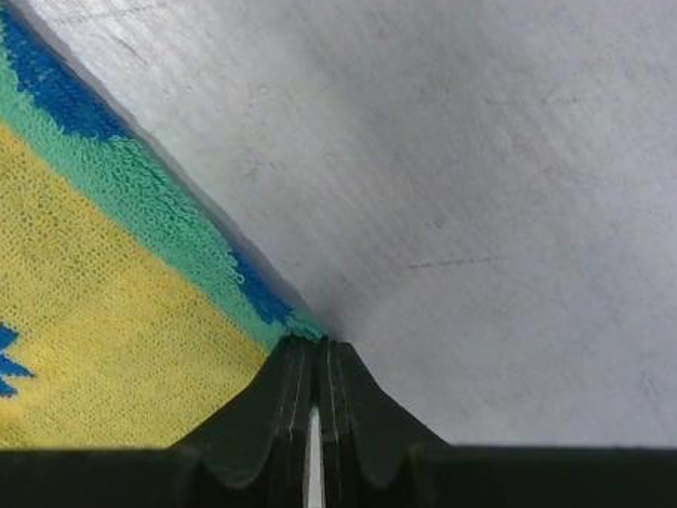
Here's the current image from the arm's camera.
Query: Give me the direct distance from the spot at pixel <342, 83> to the spot at pixel <36, 67>. [centimetres] Answer in JSON.
Result: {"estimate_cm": 5.9}
Query: Work out how far the spot at pixel <359, 419> is from the camera's viewpoint. [centimetres] Answer in JSON.
Result: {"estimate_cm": 8.7}
Query: the depth at the spot at pixel <36, 67> in centimetres? Answer in JSON.
Result: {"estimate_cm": 11.0}
Query: Camera-to-spot at pixel <74, 39> range in centimetres? Answer in JSON.
Result: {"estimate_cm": 10.9}
